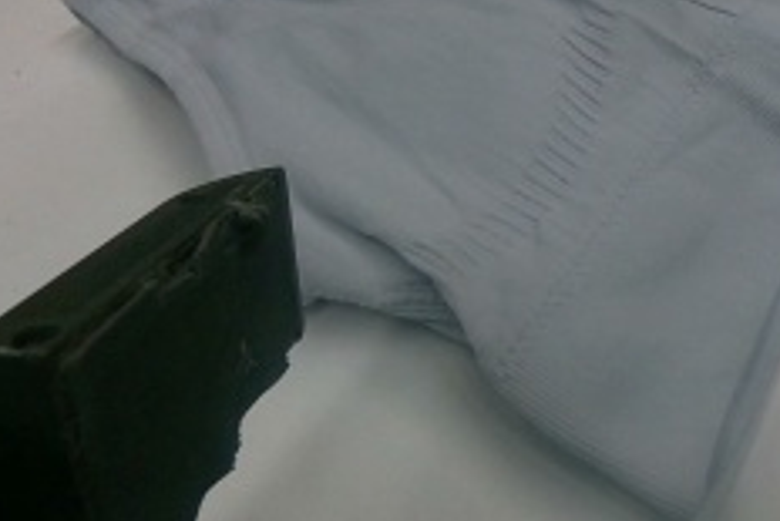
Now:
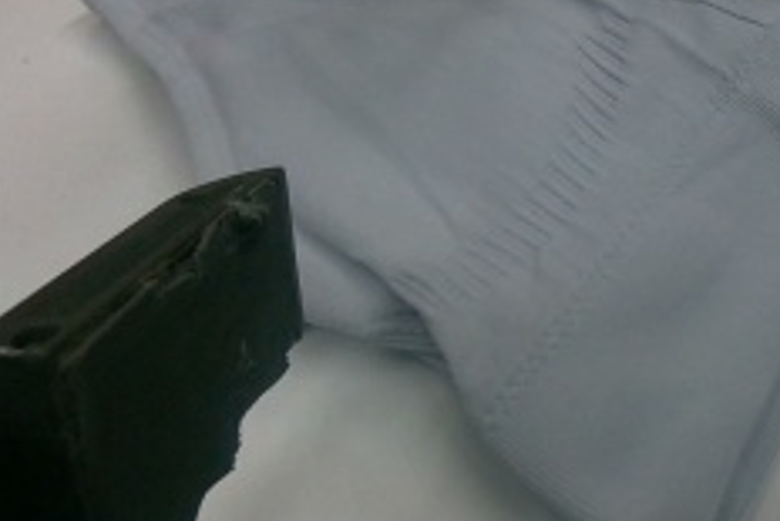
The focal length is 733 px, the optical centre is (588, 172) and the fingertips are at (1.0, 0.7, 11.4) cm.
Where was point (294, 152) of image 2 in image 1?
[302, 142]
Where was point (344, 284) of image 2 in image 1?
[358, 258]
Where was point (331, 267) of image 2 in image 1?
[344, 244]
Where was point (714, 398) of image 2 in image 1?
[706, 348]
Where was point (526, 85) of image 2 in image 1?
[518, 74]
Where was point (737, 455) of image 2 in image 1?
[730, 398]
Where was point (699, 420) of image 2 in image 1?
[694, 368]
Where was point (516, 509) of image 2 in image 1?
[524, 459]
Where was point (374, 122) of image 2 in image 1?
[377, 112]
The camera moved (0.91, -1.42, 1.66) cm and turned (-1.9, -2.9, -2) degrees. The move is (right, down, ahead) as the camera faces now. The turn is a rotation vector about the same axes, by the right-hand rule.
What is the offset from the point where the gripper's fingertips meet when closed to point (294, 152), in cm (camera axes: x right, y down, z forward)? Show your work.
In image 1: (302, 142)
Lens distortion: small
Corrected for the turn = (302, 142) rotated by (1.9, 2.9, 2) degrees = (345, 109)
Disparity in x = 345 - 294 = 51 px
Pixels from centre = 345 - 588 = -243 px
Depth = (focal length * move right - pixels from centre * move ahead) / disparity = (733 * 0.91 - (-243) * 1.66) / 51 = (667.03 - (-403.38)) / 51 = 1070.41 / 51 = 21.0 cm
Right of the camera = (x - centre x) * depth / focal length = (294 - 588) * 21.0 / 733 = -8.4 cm
Down from the camera = (y - centre y) * depth / focal length = (152 - 172) * 21.0 / 733 = -0.6 cm
From the fingertips = (right, down, depth) - fingertips = (-8.4, -0.6, 21.0) - (1.0, 0.7, 11.4) = (-9.4, -1.3, 9.6) cm
Between the fingers? no
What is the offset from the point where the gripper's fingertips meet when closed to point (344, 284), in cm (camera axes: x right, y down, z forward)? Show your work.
In image 1: (358, 258)
Lens distortion: small
Corrected for the turn = (358, 258) rotated by (1.9, 2.9, 2) degrees = (396, 225)
Disparity in y = 225 - 284 = -59 px
Pixels from centre = 225 - 172 = 53 px
Depth = (focal length * move down - pixels from centre * move ahead) / disparity = (733 * (-1.42) - 53 * 1.66) / (-59) = (-1040.86 - 87.98) / (-59) = -1128.84 / (-59) = 19.1 cm
Right of the camera = (x - centre x) * depth / focal length = (344 - 588) * 19.1 / 733 = -6.4 cm
Down from the camera = (y - centre y) * depth / focal length = (284 - 172) * 19.1 / 733 = 2.9 cm
From the fingertips = (right, down, depth) - fingertips = (-6.4, 2.9, 19.1) - (1.0, 0.7, 11.4) = (-7.4, 2.2, 7.7) cm
Between the fingers? no
